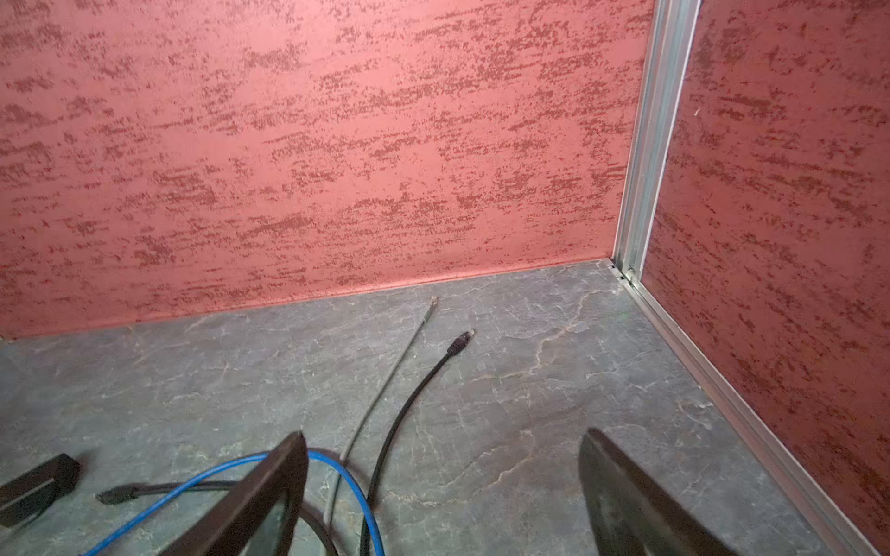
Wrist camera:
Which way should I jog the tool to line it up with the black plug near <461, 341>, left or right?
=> right
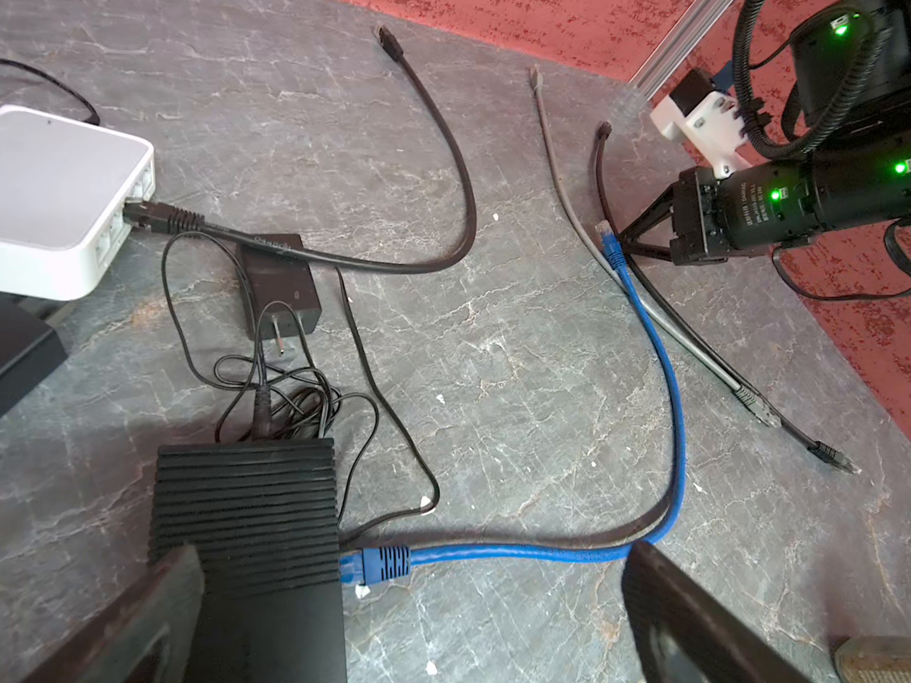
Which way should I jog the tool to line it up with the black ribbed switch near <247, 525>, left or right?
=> left
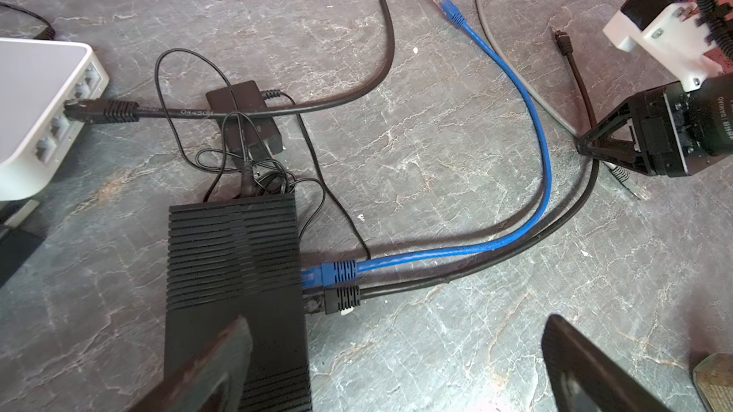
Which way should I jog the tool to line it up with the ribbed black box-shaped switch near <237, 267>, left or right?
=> left
